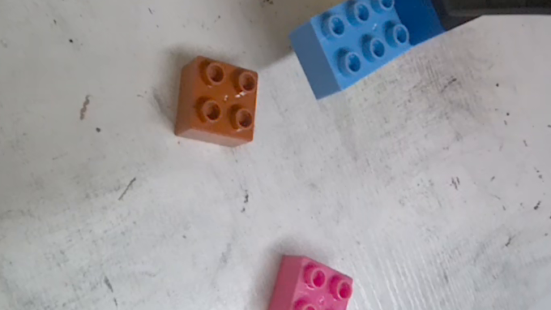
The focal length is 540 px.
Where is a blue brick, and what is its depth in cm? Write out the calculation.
Pixel: (358, 35)
Edge pixels: (303, 67), (429, 0)
Span in the image = √((429 − 303)² + (67 − 0)²) = 143 px
Physical span ≈ 6.6 cm
Distance from the camera = focal length × physical span ÷ span in the image = 540 × 6.6 ÷ 143 = 24.9 cm
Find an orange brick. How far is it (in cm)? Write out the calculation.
Pixel: (218, 92)
Edge pixels: (179, 97), (255, 105)
Span in the image = √((255 − 179)² + (105 − 97)²) = 76 px
Physical span ≈ 3.5 cm
Distance from the camera = focal length × physical span ÷ span in the image = 540 × 3.5 ÷ 76 = 24.9 cm
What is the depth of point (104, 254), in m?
0.229
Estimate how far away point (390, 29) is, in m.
0.249
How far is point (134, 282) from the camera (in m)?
0.234
